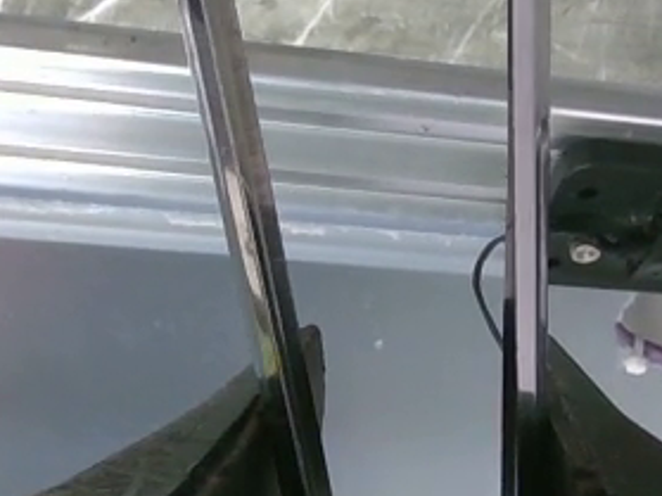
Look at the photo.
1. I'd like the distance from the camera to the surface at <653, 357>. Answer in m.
approximately 0.384 metres
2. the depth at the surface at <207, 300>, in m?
approximately 0.358 metres
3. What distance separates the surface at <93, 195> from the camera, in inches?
approximately 12.0 inches
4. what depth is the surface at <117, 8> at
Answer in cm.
approximately 24.1 centimetres
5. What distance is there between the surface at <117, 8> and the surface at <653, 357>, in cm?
approximately 26.0 centimetres
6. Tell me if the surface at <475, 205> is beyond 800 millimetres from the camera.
no
